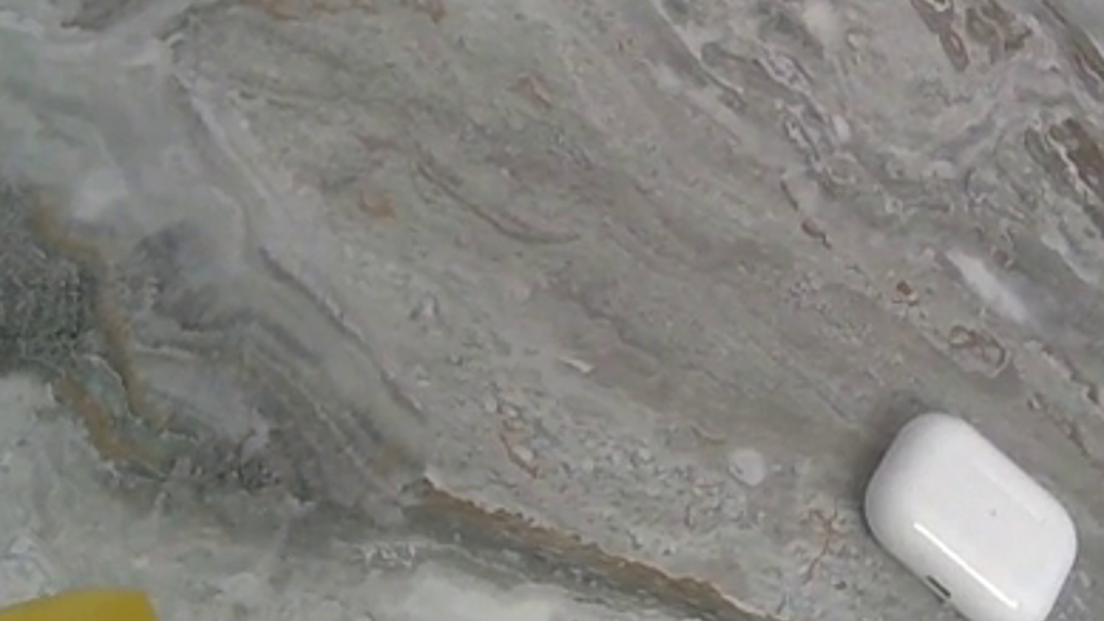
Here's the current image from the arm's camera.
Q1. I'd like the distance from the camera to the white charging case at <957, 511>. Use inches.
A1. 11.7 in

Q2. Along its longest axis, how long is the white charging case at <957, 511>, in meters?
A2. 0.060 m

